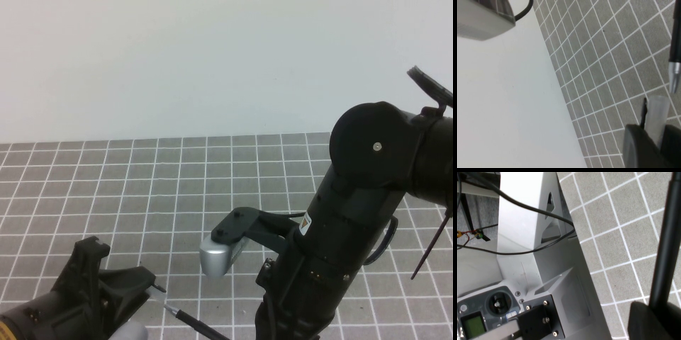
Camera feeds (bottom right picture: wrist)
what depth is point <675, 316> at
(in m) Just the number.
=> 0.096
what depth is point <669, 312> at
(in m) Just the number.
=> 0.100
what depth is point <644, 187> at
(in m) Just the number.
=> 0.289
